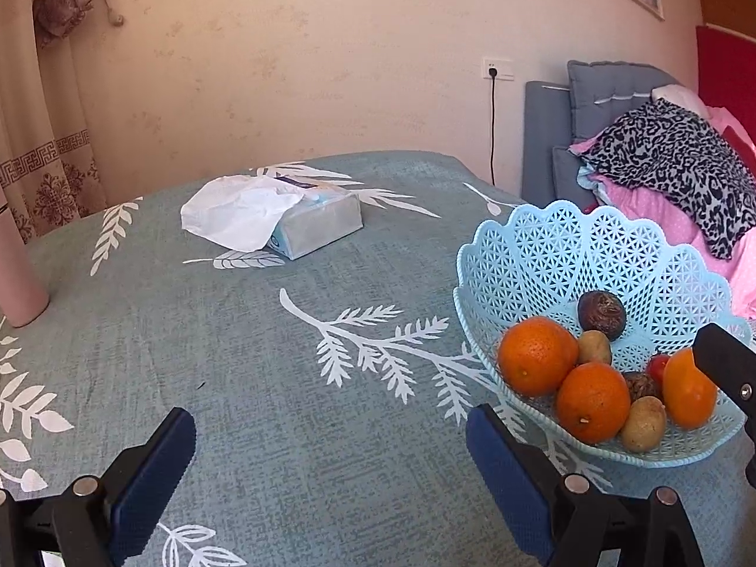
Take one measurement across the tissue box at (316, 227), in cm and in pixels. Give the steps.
True span: about 6.6 cm
Edge pixels: (311, 251), (326, 185)
Apparent span = sqrt((326 - 311)^2 + (251 - 185)^2) = 68 px
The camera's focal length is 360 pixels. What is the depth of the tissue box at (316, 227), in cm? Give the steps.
Depth = focal length * true span / apparent span = 360 * 6.6 / 68 = 34.9 cm
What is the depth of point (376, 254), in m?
0.326
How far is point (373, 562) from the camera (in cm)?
12.9
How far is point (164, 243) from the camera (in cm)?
39.4
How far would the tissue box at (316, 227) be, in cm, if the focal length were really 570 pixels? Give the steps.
Depth = focal length * true span / apparent span = 570 * 6.6 / 68 = 55.3 cm
